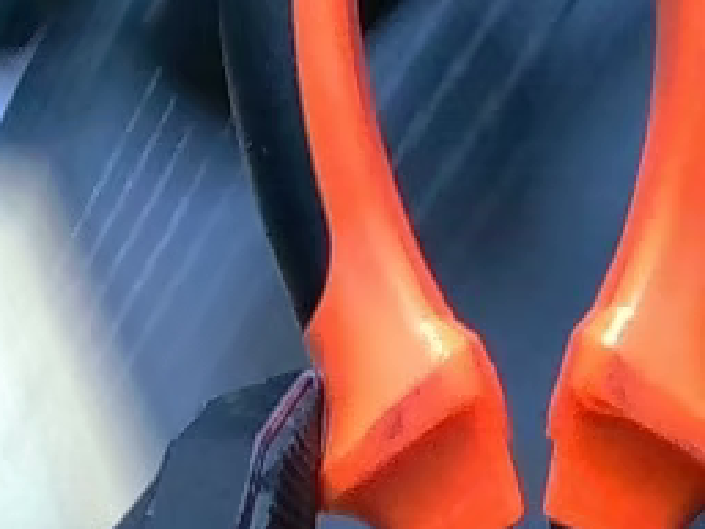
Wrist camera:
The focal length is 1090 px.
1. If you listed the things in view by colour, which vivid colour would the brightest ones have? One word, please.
Orange
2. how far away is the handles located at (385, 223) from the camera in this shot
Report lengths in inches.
I'd say 3.8 inches.
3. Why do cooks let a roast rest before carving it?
Resting helps the meat hold on to its juices when it is cut.
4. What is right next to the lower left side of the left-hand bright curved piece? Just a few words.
A dark, ridged piece
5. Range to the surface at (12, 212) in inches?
About 20.1 inches.
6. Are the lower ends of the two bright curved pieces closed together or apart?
They are apart, with a gap between them.
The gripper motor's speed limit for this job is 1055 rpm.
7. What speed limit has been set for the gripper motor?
The gripper motor's speed limit is 1055 rpm.
